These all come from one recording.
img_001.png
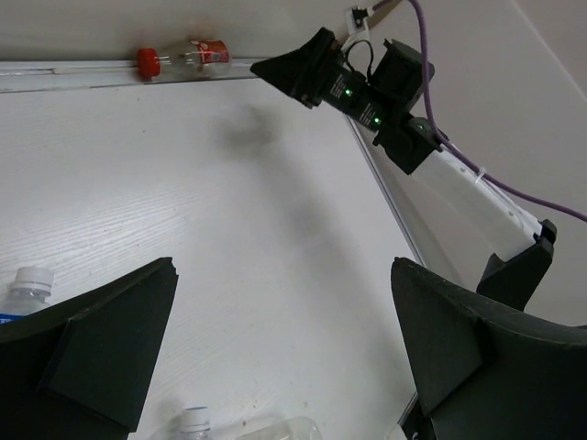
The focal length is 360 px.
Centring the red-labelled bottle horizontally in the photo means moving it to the right.
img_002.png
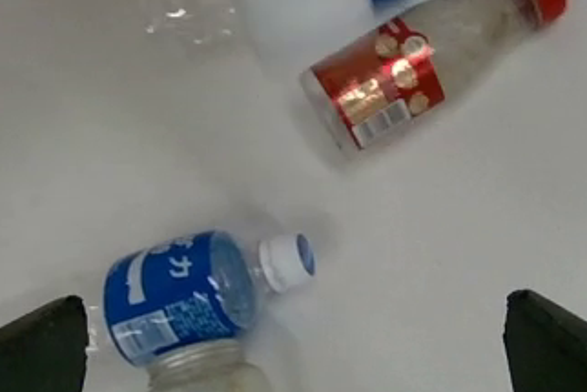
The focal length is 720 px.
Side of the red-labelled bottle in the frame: right.
